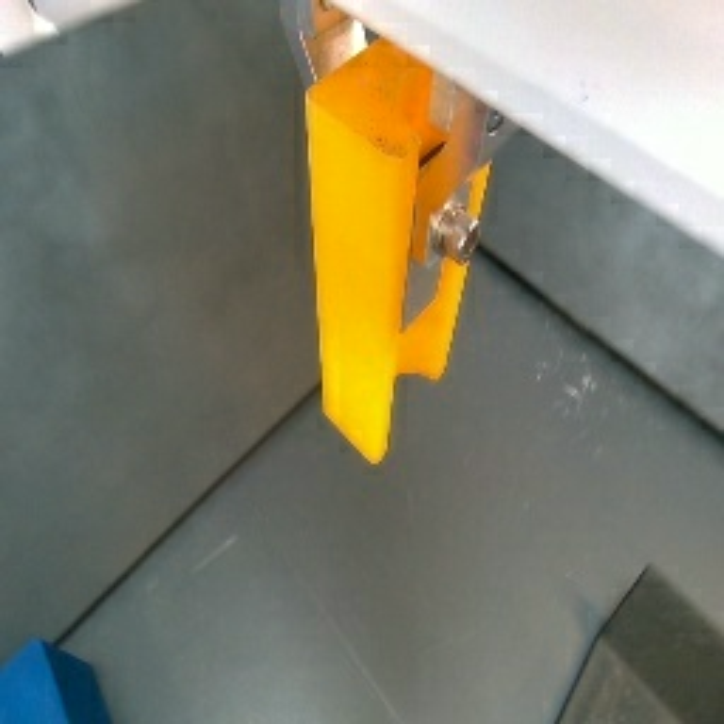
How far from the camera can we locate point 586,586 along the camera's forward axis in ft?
0.855

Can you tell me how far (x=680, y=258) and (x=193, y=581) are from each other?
363 millimetres

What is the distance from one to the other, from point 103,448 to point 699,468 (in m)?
0.379

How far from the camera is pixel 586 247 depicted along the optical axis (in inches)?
13.38

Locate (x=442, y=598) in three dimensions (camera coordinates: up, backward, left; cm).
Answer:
(-10.3, -25.9, -5.2)

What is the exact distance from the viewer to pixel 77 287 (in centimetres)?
24.1

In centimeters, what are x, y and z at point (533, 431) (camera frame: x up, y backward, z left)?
(-3.5, -30.9, -12.6)

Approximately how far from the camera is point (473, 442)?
12.03 inches

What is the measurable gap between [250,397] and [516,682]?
20.1 centimetres

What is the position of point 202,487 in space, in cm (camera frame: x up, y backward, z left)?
(-5.8, -28.0, 9.6)

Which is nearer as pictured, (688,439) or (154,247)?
(154,247)

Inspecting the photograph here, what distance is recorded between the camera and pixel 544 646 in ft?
0.807

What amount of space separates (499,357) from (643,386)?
10.6 cm

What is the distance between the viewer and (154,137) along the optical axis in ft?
0.849

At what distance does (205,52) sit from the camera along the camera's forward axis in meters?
0.271

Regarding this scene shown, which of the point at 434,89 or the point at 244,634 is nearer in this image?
the point at 434,89

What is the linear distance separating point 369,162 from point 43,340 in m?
0.215

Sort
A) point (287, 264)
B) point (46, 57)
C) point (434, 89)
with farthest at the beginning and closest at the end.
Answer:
point (287, 264), point (46, 57), point (434, 89)

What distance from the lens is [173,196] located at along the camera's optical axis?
0.871ft

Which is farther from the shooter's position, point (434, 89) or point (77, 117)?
point (77, 117)

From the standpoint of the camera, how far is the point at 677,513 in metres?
0.281

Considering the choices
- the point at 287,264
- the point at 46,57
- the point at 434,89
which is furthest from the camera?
the point at 287,264

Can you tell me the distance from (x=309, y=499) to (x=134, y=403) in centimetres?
11.5
